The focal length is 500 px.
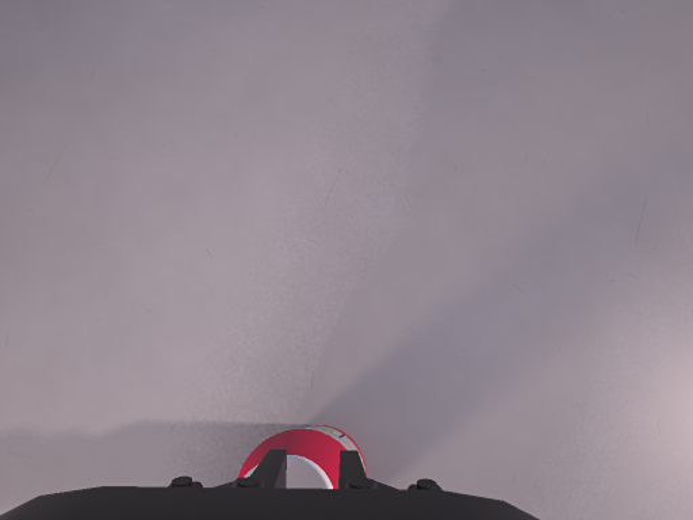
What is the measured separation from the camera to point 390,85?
30.0 cm

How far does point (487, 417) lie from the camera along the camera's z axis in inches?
9.56

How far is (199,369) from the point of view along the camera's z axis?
25.8cm

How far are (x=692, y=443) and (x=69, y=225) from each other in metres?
0.339

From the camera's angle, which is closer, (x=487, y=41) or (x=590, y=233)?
(x=590, y=233)

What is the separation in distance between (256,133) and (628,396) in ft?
0.790

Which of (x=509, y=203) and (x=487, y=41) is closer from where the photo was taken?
(x=509, y=203)

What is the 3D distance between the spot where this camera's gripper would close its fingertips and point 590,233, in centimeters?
20.0

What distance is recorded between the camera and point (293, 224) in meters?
0.278

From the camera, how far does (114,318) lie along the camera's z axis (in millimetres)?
269

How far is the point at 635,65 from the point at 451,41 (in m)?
0.107

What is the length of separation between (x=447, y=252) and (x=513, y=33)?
14.7 centimetres

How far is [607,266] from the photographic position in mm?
261

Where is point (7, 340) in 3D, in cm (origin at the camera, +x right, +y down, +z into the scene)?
(-18.1, 4.3, 26.9)

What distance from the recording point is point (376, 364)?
0.831 feet

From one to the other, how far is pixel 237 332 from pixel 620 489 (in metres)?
0.197

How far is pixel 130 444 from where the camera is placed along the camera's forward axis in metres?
0.250

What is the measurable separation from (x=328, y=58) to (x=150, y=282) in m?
0.169

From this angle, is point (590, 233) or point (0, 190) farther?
point (0, 190)

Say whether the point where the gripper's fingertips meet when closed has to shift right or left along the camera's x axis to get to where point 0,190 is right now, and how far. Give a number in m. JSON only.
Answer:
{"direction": "left", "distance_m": 0.194}

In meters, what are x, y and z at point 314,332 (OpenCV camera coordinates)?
(-0.016, 0.037, 0.260)

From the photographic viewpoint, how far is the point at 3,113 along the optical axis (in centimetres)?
31.2

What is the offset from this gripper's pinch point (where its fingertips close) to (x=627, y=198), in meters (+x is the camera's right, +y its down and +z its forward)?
(0.160, -0.093, 0.128)

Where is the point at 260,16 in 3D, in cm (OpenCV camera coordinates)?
(-5.5, -15.5, 32.1)
